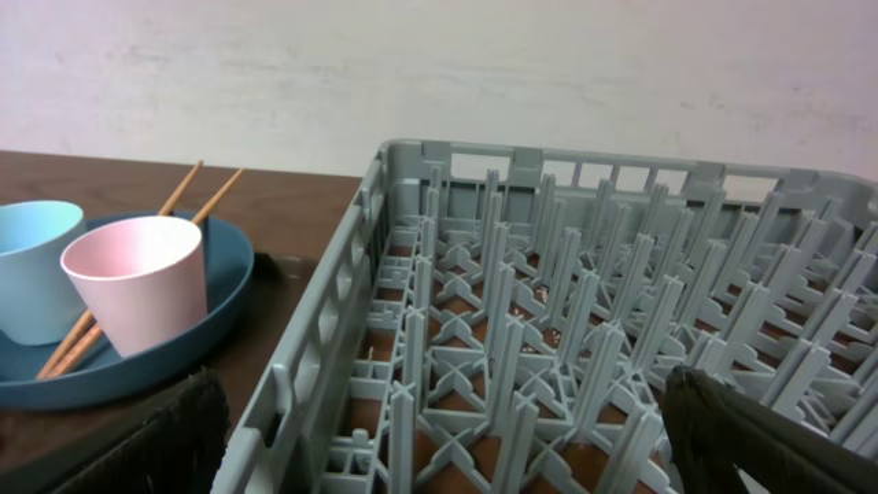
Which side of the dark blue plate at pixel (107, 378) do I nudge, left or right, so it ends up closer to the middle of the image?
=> left
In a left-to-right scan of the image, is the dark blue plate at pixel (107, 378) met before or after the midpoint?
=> before
